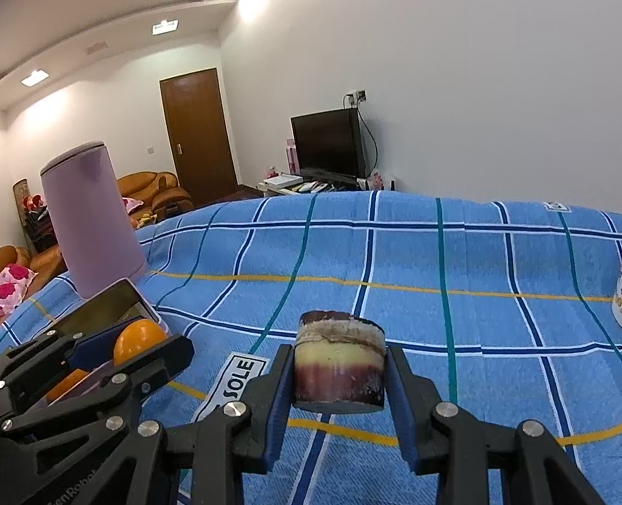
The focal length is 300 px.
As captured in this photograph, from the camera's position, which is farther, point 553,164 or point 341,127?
point 341,127

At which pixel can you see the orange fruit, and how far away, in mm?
[137, 338], 130 mm

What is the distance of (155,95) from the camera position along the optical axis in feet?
11.13

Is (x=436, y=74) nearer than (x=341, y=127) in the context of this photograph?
Yes

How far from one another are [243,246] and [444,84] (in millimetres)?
1313

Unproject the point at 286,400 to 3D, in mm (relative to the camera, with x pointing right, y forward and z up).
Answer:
(-9, 92, -50)

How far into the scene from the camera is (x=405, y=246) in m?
0.30

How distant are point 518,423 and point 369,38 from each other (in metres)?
1.87

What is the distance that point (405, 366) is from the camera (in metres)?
0.09

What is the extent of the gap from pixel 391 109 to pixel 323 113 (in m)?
0.51

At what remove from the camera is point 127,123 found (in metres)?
3.31

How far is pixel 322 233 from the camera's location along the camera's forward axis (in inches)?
13.57

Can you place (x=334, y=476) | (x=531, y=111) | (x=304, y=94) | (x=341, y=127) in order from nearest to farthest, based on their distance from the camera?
(x=334, y=476), (x=531, y=111), (x=341, y=127), (x=304, y=94)

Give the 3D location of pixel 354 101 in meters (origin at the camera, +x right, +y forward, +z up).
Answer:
(0.251, 1.674, 0.958)

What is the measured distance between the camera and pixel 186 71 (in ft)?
11.46

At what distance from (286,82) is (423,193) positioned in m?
1.66

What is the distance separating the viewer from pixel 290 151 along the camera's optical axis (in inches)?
96.06

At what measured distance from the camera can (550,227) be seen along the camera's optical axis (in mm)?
241
